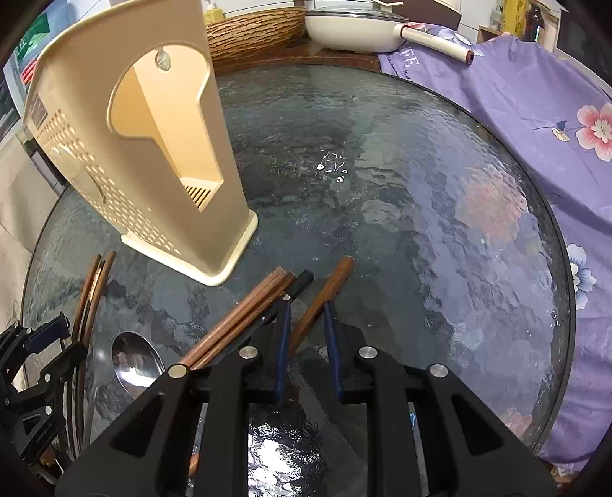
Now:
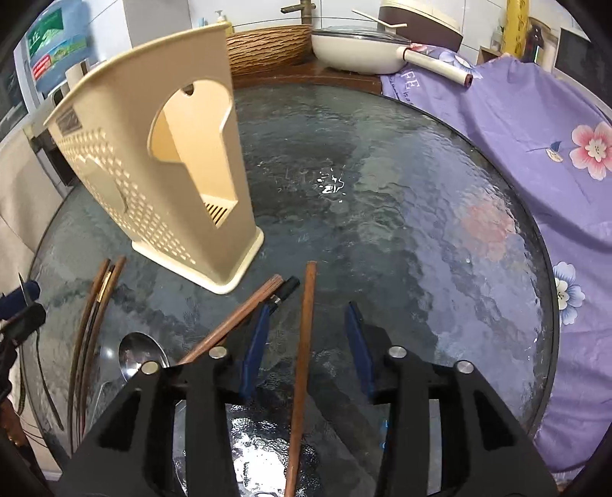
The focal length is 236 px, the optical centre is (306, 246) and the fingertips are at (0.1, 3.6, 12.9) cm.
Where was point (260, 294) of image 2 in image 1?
[262, 287]
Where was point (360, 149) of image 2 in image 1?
[361, 125]
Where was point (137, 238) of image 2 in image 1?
[124, 230]
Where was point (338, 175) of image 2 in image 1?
[338, 152]
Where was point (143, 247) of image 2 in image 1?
[131, 239]
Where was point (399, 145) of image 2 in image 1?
[402, 120]
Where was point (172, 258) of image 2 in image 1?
[158, 249]
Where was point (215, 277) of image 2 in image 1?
[204, 267]
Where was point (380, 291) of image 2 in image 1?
[389, 276]
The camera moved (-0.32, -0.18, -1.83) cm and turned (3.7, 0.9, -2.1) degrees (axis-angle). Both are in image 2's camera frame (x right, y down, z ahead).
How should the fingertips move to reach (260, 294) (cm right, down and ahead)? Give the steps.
In image 1: (262, 287)
Lens distortion: small
Corrected for the turn = (262, 287) rotated by (-3.7, -0.9, 2.1) degrees = (256, 301)
Parallax in y = 301 - 294 = 7 px, too small to triangulate
Estimated depth: about 14.9 cm
Right of the camera = (x - centre x) * depth / focal length = (260 - 306) * 14.9 / 236 = -2.9 cm
Down from the camera = (y - centre y) * depth / focal length = (294 - 246) * 14.9 / 236 = 3.0 cm
From the fingertips = (right, down, depth) - fingertips = (-2.9, 3.0, 14.9) - (0.1, 3.6, 12.9) = (-3.0, -0.6, 2.0) cm
Between the fingers? no
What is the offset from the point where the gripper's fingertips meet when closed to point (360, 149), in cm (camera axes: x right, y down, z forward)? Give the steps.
In image 1: (361, 125)
Lens distortion: too large to triangulate
Estimated depth: about 26.7 cm
Right of the camera: about 6.7 cm
Down from the camera: about -12.0 cm
From the fingertips = (right, down, depth) - fingertips = (6.7, -12.0, 26.7) - (0.1, 3.6, 12.9) = (6.6, -15.6, 13.8) cm
Between the fingers? no
